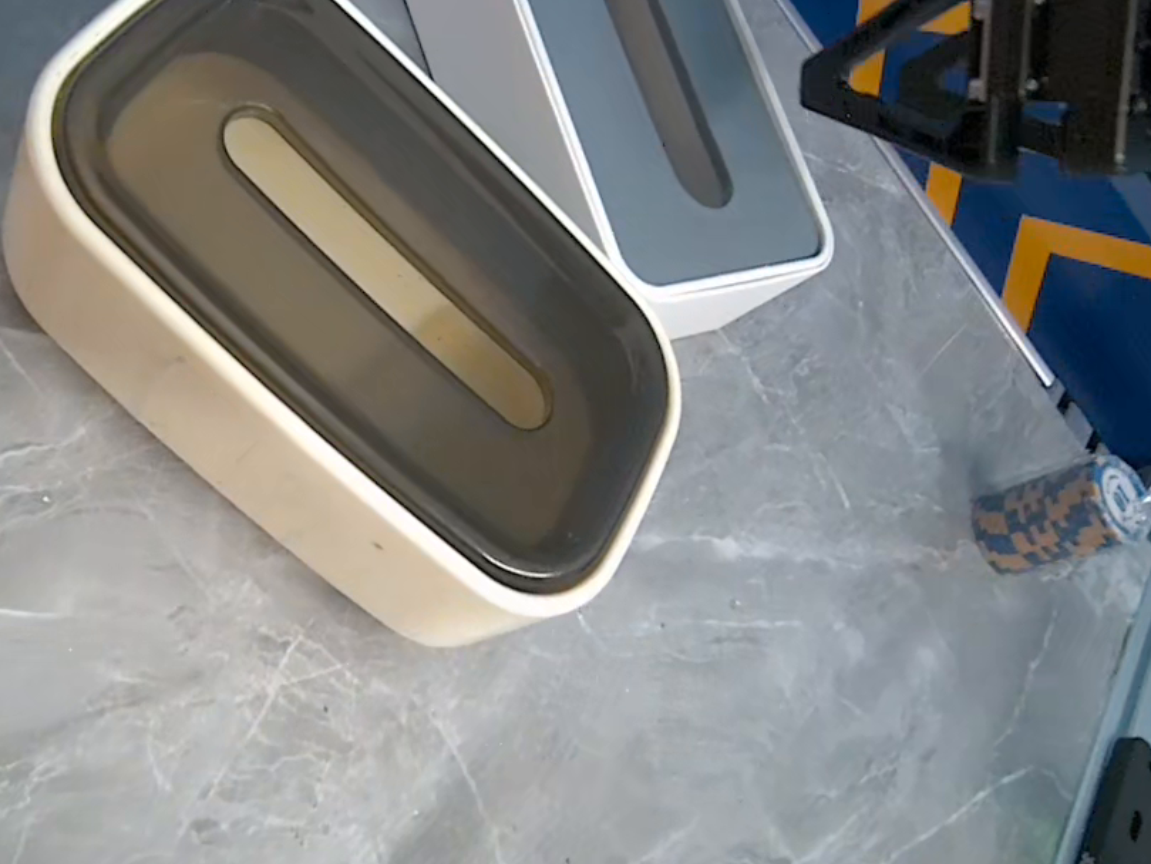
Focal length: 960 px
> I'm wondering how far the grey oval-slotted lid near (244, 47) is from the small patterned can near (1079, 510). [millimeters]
406 millimeters.
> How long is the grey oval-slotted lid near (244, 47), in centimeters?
18.9 centimeters.
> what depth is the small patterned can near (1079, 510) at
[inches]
17.1 inches.
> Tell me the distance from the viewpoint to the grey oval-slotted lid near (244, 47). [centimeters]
27.3 centimeters.
